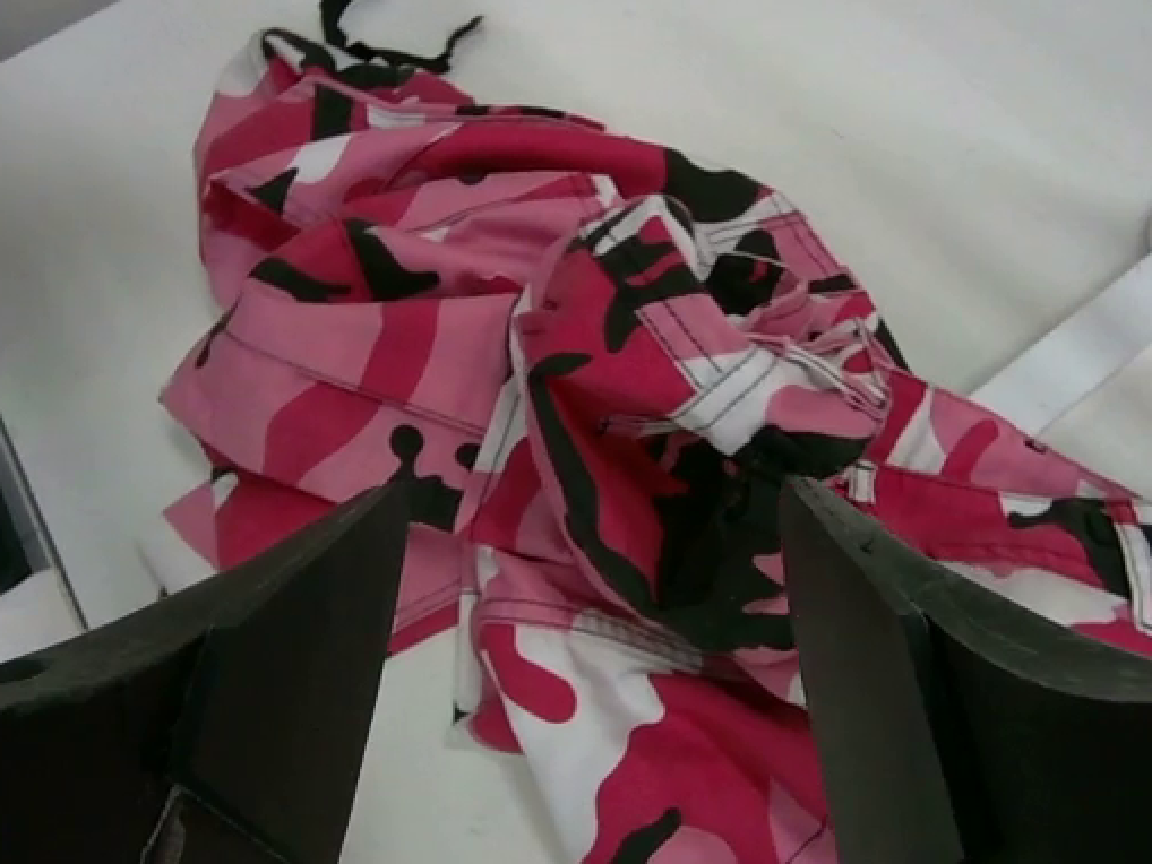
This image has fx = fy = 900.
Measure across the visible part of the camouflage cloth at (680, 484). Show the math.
True size ≈ 23.7 cm
Edge pixels: (503, 750), (832, 257)
Size in the image = √((832 − 503)² + (750 − 257)²) = 593 px
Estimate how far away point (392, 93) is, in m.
0.472
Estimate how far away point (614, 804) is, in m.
0.290
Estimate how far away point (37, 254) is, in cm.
48.3
